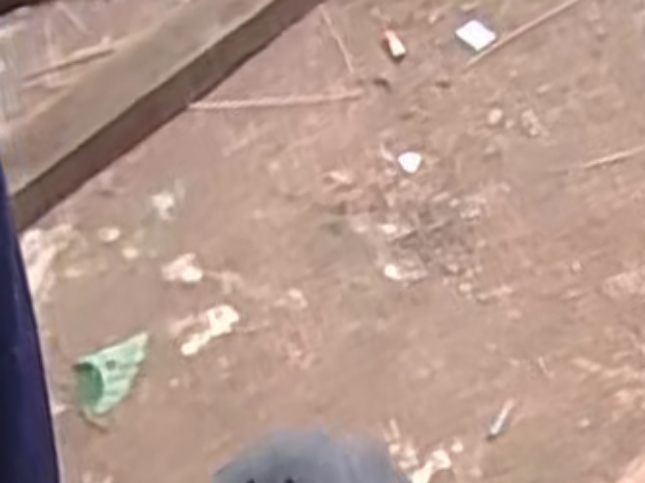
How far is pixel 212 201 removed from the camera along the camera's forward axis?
1038 mm

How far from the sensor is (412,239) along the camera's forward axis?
0.992 meters

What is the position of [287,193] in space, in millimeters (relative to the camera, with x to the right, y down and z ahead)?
(-25, -35, 1033)

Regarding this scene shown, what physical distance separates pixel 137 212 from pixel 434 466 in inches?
12.63

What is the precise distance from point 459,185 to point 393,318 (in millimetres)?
132

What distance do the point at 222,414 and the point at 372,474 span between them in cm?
30.5

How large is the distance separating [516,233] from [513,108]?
12.6 cm

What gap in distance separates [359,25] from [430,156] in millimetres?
170

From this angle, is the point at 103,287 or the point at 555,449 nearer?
the point at 555,449

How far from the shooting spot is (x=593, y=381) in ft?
2.914

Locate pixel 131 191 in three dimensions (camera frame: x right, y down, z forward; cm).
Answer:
(-14.2, -3.8, 107.1)

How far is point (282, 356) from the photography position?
0.934 meters

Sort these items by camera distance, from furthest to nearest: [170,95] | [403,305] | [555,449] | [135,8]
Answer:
[135,8], [170,95], [403,305], [555,449]

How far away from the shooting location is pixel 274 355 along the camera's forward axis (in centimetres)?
93.7

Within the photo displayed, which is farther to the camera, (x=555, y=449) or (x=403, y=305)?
(x=403, y=305)

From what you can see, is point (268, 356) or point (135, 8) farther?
point (135, 8)

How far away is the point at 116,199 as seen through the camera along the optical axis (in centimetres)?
106.6

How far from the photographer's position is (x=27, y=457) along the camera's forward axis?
43.4 centimetres

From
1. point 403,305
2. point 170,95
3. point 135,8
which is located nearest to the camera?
point 403,305

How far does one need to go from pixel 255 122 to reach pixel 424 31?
16.6 cm

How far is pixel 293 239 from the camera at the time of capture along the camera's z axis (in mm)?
1004

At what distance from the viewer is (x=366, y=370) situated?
3.004 feet

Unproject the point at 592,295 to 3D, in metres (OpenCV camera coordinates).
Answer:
(0.183, 0.037, 0.939)
